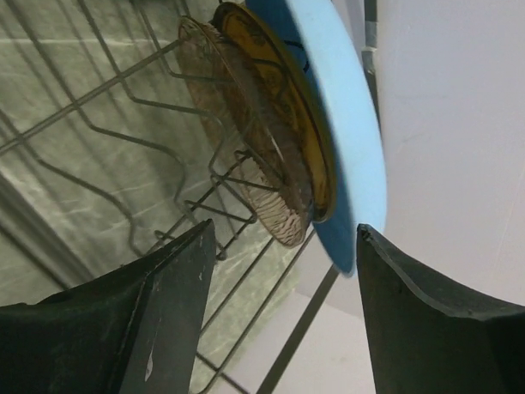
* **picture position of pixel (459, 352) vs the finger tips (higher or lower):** Lower.
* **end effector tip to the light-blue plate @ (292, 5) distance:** 3.5 inches.
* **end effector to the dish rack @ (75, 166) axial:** 2.6 inches.
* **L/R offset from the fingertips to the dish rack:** Left by 4.9 inches.
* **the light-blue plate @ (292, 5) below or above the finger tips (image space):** Above.
